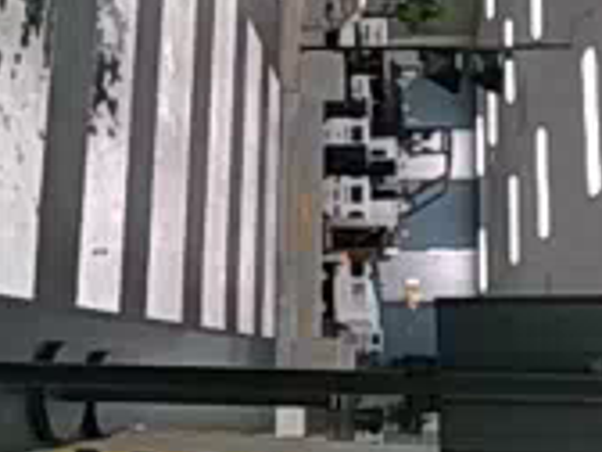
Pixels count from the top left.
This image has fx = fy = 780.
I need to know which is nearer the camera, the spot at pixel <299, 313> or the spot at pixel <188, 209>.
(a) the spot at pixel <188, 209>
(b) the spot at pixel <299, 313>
(a) the spot at pixel <188, 209>
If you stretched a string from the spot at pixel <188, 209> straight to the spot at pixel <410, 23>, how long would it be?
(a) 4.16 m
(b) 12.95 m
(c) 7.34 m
(a) 4.16 m
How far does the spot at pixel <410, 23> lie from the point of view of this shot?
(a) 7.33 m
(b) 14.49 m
(a) 7.33 m
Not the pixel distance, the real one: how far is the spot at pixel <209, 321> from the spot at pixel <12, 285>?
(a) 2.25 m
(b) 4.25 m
(a) 2.25 m
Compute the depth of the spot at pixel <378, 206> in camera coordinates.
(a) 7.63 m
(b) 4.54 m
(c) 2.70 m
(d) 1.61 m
(a) 7.63 m
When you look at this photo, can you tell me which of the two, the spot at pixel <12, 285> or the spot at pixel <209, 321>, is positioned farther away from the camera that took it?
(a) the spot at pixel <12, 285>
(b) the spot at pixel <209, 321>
(b) the spot at pixel <209, 321>
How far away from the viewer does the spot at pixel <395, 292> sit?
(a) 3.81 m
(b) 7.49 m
(b) 7.49 m
